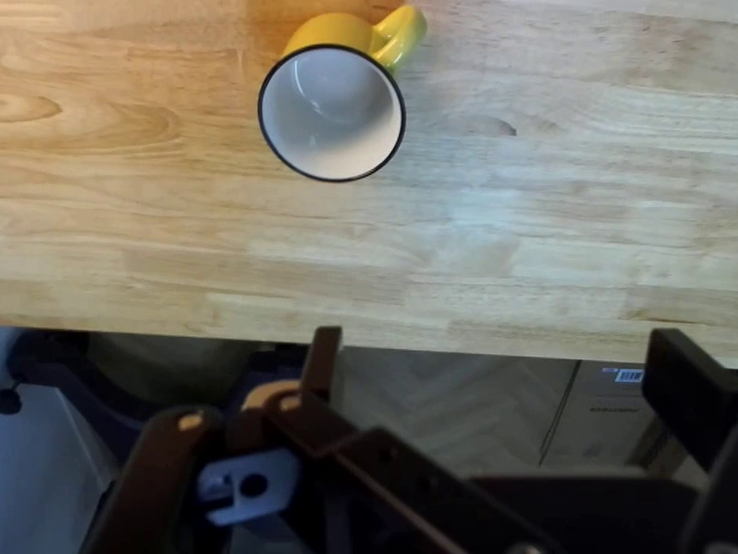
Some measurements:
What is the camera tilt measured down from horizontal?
48 deg
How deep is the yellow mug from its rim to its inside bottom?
8 centimeters
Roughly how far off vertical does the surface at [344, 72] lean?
89 deg
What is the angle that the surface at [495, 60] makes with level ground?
0 deg
